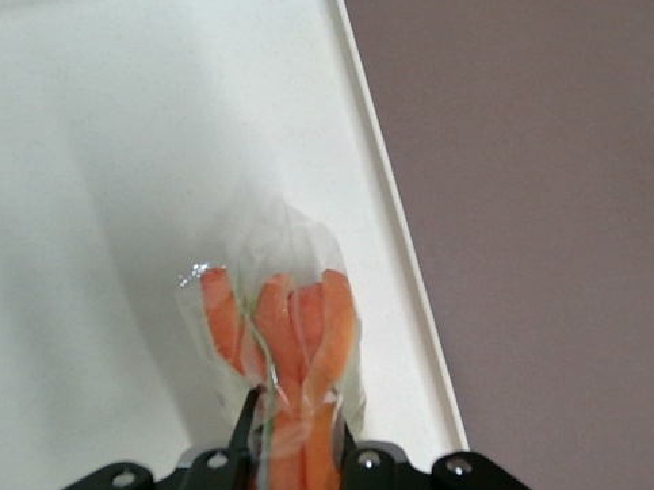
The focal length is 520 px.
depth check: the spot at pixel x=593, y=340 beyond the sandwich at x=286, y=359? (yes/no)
yes
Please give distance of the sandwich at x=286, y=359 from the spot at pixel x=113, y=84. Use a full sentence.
The segment joining the sandwich at x=286, y=359 and the spot at pixel x=113, y=84 has a length of 150 millimeters.
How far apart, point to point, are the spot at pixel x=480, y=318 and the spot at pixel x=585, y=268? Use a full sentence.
Going straight from the spot at pixel x=480, y=318 to the spot at pixel x=585, y=268 covers 62 millimeters.
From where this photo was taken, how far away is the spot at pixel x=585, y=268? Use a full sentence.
The spot at pixel x=585, y=268 appears at a camera distance of 259 millimeters.
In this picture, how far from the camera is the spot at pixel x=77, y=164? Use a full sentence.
The estimated depth of the spot at pixel x=77, y=164 from the camera is 222 millimeters.
